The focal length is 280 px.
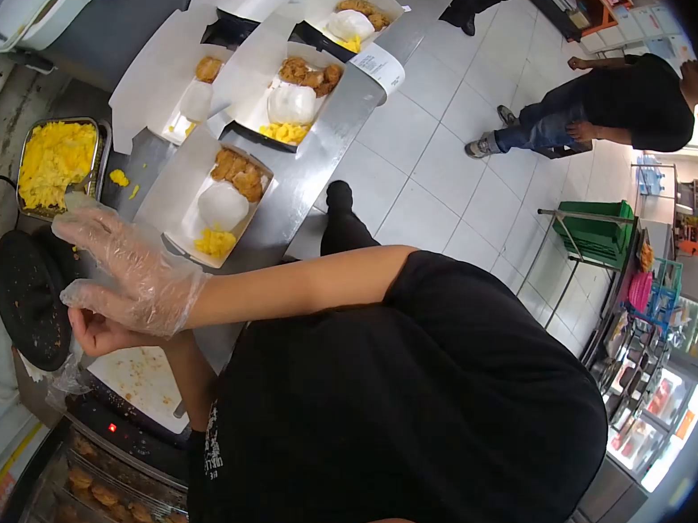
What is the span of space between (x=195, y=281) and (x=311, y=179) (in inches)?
12.39

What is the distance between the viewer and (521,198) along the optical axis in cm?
160.0

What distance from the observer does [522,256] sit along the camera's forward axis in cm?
169.2

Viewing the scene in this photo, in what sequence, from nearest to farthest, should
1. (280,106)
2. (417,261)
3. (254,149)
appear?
(417,261), (280,106), (254,149)

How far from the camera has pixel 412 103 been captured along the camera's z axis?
1.278m

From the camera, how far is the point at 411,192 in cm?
138.3

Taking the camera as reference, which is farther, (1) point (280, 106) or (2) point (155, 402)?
(2) point (155, 402)

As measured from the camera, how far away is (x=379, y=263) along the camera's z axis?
0.265m

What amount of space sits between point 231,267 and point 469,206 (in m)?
1.418

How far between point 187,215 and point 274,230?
16.3 centimetres

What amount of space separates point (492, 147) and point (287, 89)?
1.403 metres

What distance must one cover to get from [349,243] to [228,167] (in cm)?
41.7

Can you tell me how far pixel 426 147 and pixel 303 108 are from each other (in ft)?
3.703

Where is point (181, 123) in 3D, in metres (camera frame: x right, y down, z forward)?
(-0.314, -0.267, 0.403)

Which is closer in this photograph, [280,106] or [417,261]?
[417,261]

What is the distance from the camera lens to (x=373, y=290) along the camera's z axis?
0.866 feet

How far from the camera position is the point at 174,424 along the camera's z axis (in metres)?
0.481

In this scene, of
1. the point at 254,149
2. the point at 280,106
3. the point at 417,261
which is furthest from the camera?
the point at 254,149

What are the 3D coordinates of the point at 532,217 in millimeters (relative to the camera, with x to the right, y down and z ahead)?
(1332, -311, 1642)

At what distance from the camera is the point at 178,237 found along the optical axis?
0.410 metres

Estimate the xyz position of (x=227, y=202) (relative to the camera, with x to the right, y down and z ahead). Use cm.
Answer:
(-19.8, -9.7, 41.4)

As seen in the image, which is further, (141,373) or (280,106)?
(141,373)

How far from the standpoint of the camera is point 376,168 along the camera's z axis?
50.77 inches
